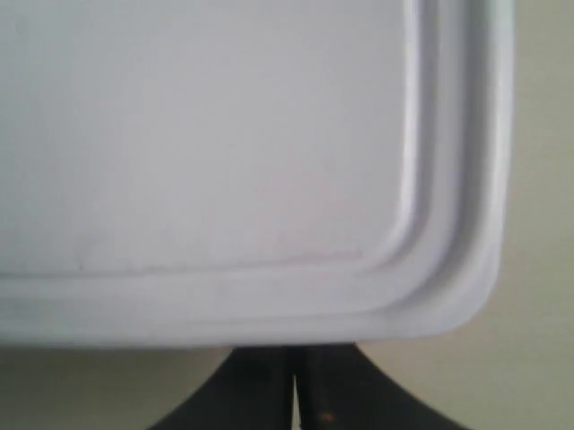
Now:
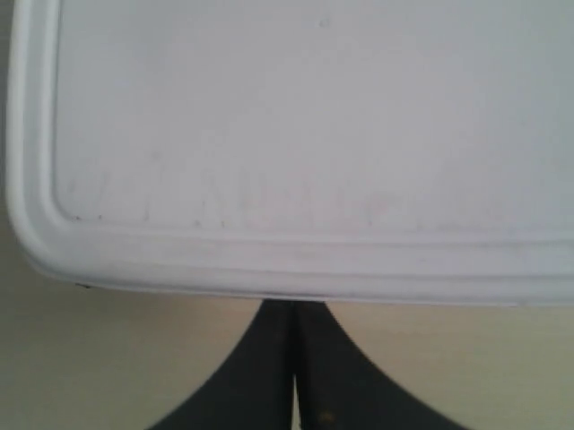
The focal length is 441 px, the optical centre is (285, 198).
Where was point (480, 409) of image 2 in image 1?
out of view
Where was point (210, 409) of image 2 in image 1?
on the gripper
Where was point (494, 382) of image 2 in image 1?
out of view
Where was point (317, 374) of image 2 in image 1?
on the gripper
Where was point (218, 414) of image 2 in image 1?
on the gripper
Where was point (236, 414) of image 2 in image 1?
on the gripper
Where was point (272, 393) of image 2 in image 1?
on the gripper
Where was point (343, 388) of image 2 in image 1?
on the gripper
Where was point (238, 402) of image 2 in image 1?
on the gripper
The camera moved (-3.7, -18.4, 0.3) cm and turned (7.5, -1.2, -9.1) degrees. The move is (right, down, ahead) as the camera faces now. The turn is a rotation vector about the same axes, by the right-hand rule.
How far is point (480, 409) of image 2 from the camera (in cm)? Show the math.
Match in image 1: out of view, so can't triangulate
Depth by eye ≈ 15.2 cm
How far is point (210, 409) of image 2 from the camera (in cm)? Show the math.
Match in image 1: it moves with the camera, so can't triangulate
Depth by eye ≈ 6.6 cm
